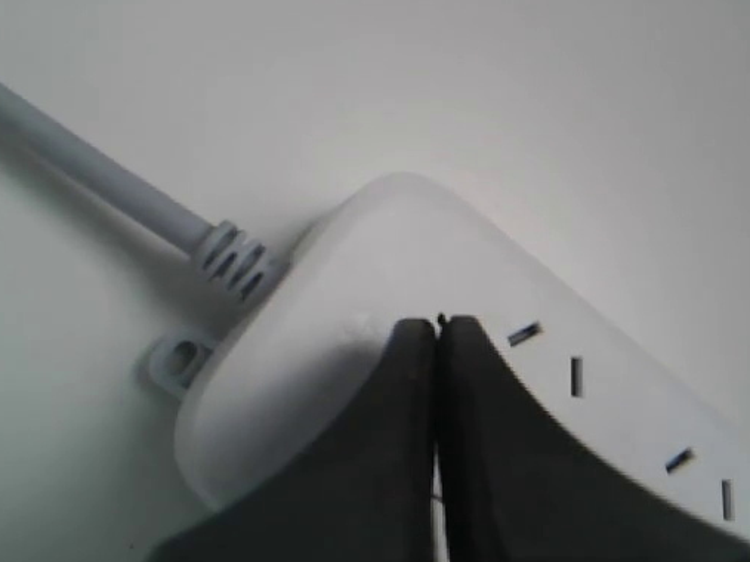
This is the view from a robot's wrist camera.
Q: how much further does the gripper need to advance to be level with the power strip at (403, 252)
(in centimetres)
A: Still 2.1 centimetres.
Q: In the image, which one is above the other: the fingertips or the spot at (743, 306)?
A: The spot at (743, 306) appears above the fingertips in the image.
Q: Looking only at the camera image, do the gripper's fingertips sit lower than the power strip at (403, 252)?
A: Yes.
